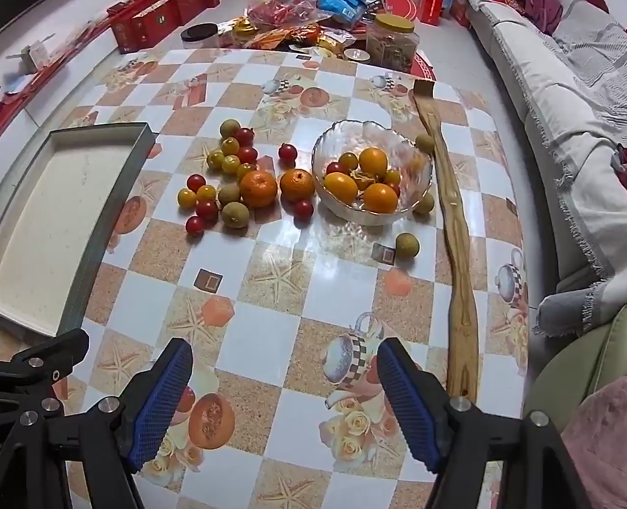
depth of the spot at (26, 278)
Round it.
26 cm.
Compute the depth of the spot at (375, 126) in camera coordinates. Round it.
33 cm.
Range to the spot at (164, 484)? Round it.
20 cm.
I'm wondering how far the spot at (347, 468) is from the spot at (375, 126). Round it.
36 cm.
How far off is the spot at (164, 484) from the spot at (318, 482)? Round it.
15 cm.
Depth reading at the spot at (318, 482)? Round it.
21 cm.
What's the depth to the spot at (283, 447)? Round it.
23 cm.
Find the distance between the spot at (347, 468) and the camera. Round it.
22 cm.
